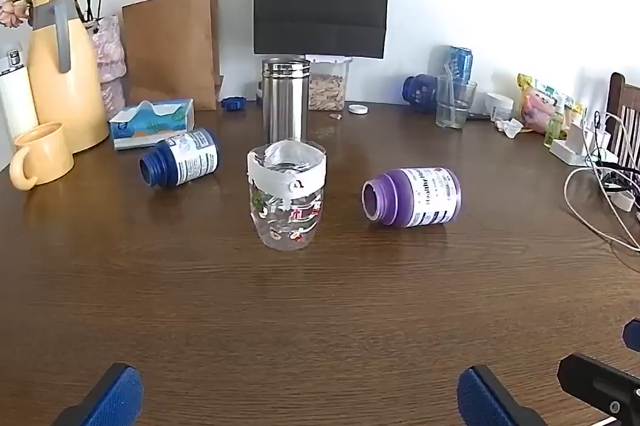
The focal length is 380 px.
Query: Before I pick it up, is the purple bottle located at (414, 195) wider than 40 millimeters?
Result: yes
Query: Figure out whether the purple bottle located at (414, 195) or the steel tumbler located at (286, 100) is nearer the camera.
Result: The purple bottle is the nearer one.
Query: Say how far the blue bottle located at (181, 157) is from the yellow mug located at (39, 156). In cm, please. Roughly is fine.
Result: Approximately 25 centimeters.
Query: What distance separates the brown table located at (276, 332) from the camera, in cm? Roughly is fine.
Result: The depth is 29 centimeters.
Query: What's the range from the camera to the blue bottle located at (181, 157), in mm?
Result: 422 millimeters.
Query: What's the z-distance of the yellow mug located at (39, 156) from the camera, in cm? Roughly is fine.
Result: Somewhere near 45 centimeters.
